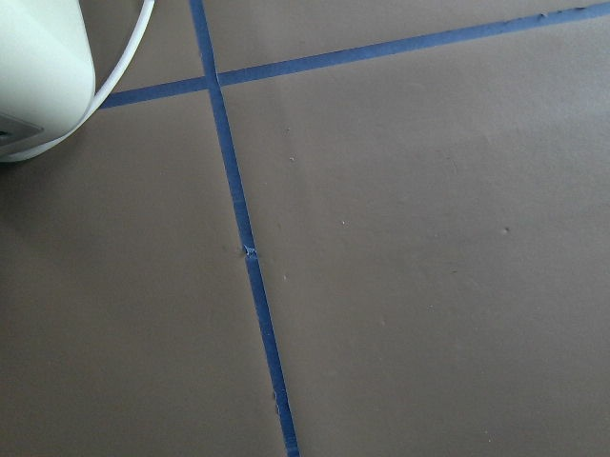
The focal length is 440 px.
distance from camera to the spot at pixel (557,266)? Round it.
36 cm
Estimate the camera's range to the spot at pixel (154,210). Round it.
34 cm
Work out how far the spot at pixel (273,373) is from the camera's viewpoint. Round it.
35 cm
For this image, is the spot at pixel (44,207) less than 17 cm away from the camera? Write 1 for yes and 0 for no.
0
what depth is the spot at pixel (514,399) at
Round it.
37 cm
depth from camera for the spot at pixel (444,186)
Round it.
35 cm
At what distance from the camera does the spot at pixel (218,117) appear? Round it.
34 cm
